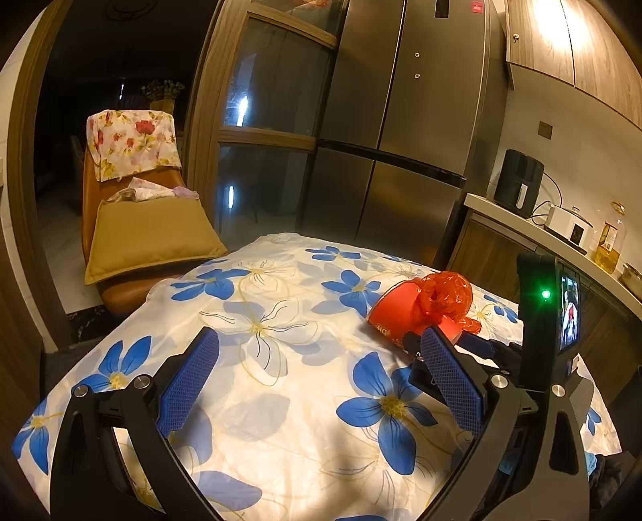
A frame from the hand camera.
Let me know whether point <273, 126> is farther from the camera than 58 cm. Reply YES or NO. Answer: YES
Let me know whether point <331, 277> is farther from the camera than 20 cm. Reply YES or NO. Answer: YES
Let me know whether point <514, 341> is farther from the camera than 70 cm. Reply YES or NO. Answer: NO
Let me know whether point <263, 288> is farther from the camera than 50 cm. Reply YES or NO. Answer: NO
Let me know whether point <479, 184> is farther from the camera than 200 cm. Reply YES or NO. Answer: NO
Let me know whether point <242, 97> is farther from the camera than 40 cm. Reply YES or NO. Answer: YES
